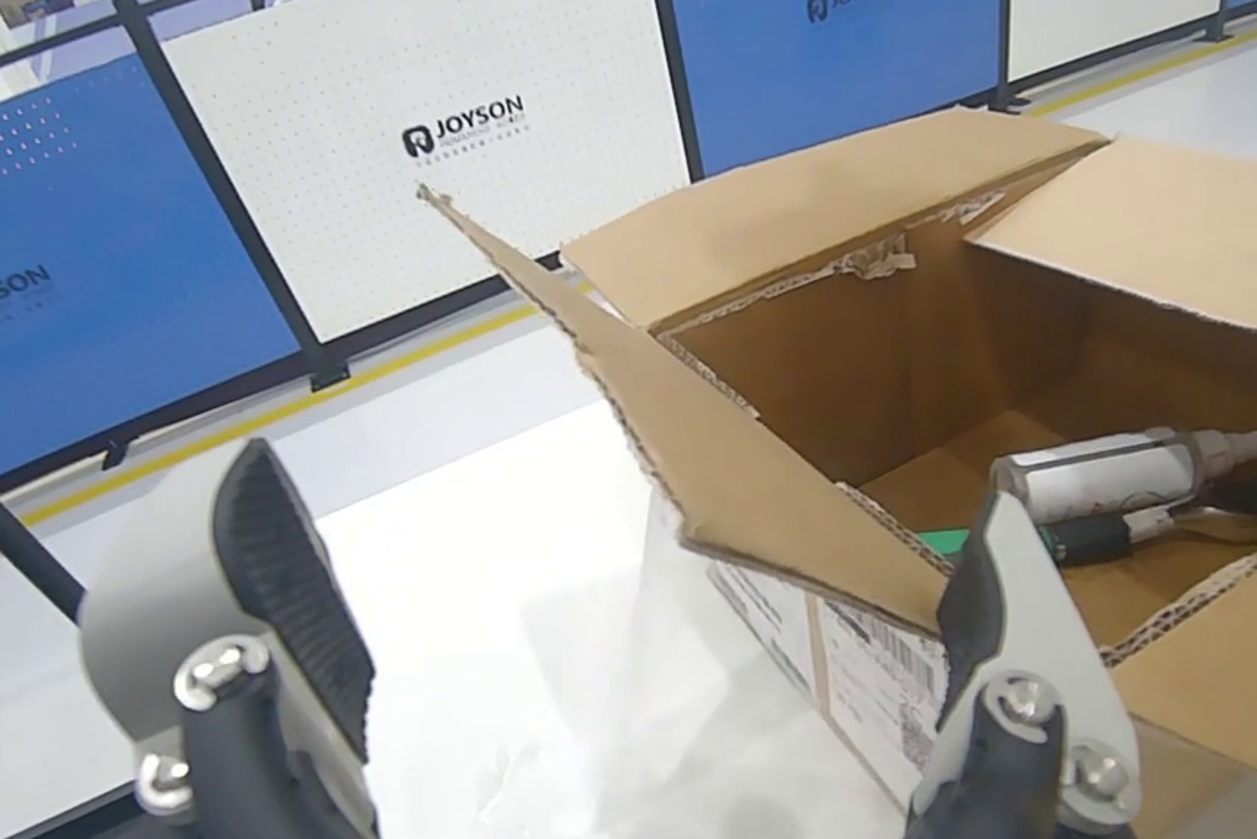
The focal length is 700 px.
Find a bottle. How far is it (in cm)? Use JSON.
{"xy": [1164, 464], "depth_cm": 34.6}
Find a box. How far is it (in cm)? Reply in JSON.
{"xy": [852, 320], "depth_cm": 37.9}
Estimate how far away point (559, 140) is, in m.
2.338
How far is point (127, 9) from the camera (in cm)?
176.9
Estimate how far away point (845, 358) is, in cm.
39.0
